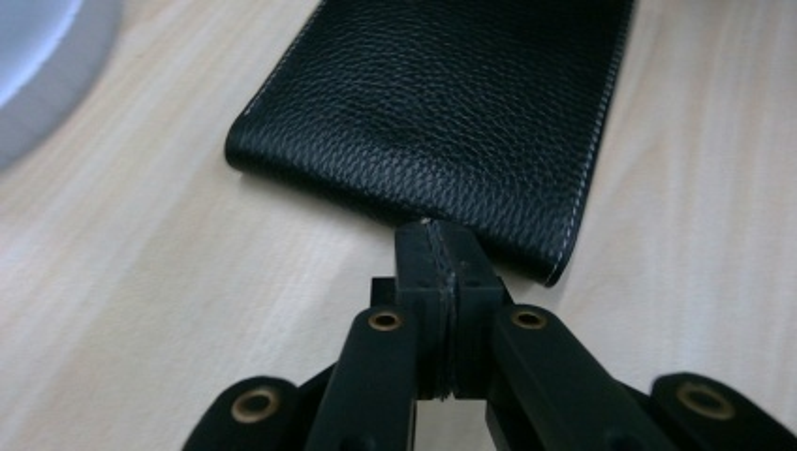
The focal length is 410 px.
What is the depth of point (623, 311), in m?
0.113
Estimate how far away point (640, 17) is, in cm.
14.9
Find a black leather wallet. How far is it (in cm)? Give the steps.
Position in the image: (427, 108)
Opposite edges: (298, 34), (598, 146)
Span in the image = sqrt((598 - 298)^2 + (146 - 34)^2) = 320 px
Actual span ≈ 10.8 cm
Depth = focal length * actual span / span in the image = 410 * 10.8 / 320 = 13.8 cm
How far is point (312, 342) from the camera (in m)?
0.113
